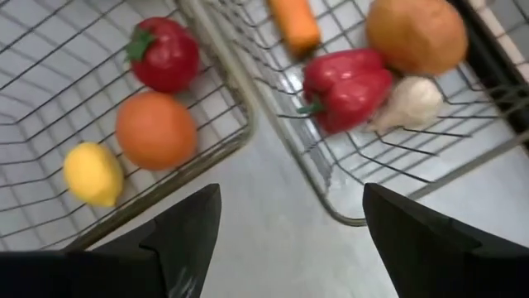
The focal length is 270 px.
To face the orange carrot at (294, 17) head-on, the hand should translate 0.014 m to the right and 0.083 m up.
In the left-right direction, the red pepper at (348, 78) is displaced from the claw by 0.056 m to the right.
